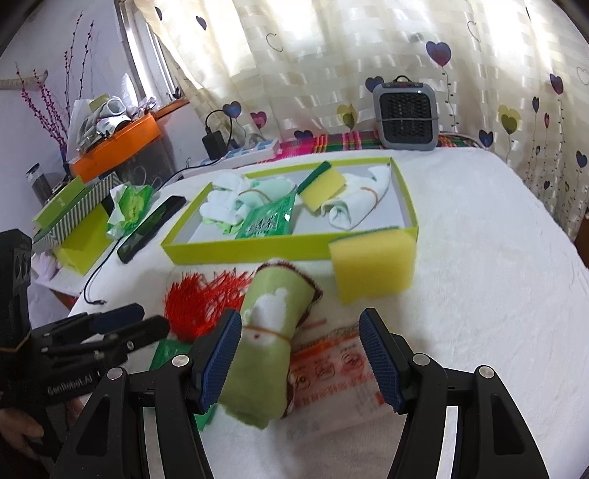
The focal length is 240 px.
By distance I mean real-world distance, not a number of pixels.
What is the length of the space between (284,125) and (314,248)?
447 millimetres

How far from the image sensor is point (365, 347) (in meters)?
0.101

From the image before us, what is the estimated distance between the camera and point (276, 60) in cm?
41.2

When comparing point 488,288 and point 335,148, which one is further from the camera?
point 335,148

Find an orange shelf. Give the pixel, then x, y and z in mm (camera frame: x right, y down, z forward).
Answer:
[113, 151], at (-433, -218, 422)

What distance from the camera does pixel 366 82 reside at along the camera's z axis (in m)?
0.420

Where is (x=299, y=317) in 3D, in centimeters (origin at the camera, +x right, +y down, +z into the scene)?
(0.3, 5.2, 15.5)

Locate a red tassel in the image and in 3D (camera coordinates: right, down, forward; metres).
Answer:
[199,298], at (-0.096, 0.059, 0.222)

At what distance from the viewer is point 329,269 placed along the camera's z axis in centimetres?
21.2

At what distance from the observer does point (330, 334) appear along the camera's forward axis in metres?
0.153

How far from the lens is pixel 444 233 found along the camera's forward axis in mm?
208

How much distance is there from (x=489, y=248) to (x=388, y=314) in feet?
0.429

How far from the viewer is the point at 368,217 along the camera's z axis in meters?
0.246

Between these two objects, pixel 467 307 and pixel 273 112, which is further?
pixel 273 112

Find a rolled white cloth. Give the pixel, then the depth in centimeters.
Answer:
(357, 204), 22.7 centimeters

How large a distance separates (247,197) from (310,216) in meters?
0.080

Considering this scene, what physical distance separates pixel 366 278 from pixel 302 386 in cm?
8.5

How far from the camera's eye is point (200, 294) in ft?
0.743

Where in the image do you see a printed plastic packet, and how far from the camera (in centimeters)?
(334,375), 12.5 centimeters

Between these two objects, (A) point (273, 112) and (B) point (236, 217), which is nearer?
(B) point (236, 217)

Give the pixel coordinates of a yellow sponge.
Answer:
(371, 261)

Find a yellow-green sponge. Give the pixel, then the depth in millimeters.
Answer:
(323,184), 237 millimeters

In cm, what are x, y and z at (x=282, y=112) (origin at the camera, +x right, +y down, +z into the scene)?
(-2.9, -30.6, 51.9)
